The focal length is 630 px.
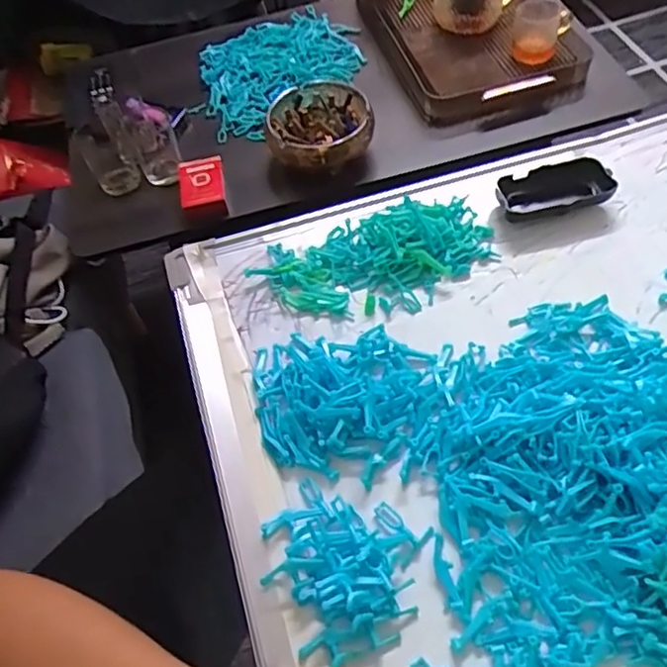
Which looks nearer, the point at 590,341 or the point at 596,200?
the point at 590,341

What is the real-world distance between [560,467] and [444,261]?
0.688 ft

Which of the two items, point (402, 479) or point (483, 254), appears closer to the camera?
point (402, 479)

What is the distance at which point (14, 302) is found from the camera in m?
0.826

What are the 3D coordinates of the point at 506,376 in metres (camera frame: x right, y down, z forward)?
(0.139, 0.035, 0.503)

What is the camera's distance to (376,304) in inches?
21.95

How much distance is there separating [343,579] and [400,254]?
28.6cm

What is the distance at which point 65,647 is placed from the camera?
35.3cm

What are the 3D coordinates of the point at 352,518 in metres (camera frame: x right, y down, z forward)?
(0.014, 0.132, 0.449)

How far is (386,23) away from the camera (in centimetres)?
97.8

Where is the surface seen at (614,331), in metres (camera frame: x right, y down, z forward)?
(0.231, -0.002, 0.516)

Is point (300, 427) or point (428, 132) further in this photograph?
point (428, 132)

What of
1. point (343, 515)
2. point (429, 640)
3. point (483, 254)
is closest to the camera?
point (429, 640)

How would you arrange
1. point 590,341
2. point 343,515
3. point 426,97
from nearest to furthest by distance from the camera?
point 343,515, point 590,341, point 426,97

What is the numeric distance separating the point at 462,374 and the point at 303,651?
238mm

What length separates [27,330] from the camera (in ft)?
2.664

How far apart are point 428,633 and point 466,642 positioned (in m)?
0.025

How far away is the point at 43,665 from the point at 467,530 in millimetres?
278

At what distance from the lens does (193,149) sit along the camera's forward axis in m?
0.958

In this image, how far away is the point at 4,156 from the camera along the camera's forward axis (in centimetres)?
135.6

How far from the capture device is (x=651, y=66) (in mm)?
1529

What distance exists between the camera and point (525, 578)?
0.416 metres

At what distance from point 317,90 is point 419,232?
38.4 centimetres
